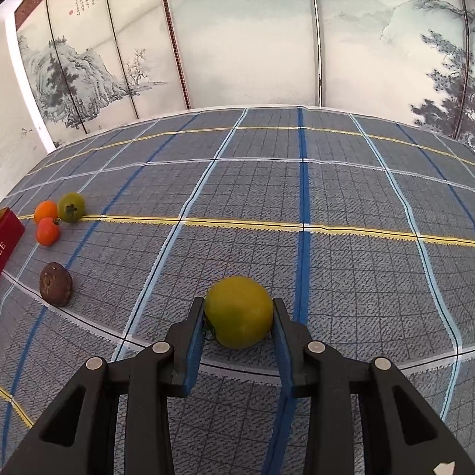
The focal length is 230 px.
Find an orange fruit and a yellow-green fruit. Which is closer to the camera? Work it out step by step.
Orange fruit: at (45, 211), depth ≈ 22.0 cm
Yellow-green fruit: at (238, 310), depth ≈ 10.1 cm
Comparison: 10.1 < 22.0
Closer: yellow-green fruit
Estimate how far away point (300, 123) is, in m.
0.33
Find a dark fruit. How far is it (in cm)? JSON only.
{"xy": [55, 284], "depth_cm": 14.1}
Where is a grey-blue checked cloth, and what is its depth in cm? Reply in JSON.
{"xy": [350, 201], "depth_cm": 18.8}
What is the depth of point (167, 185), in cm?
24.1
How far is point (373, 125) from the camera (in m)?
0.32
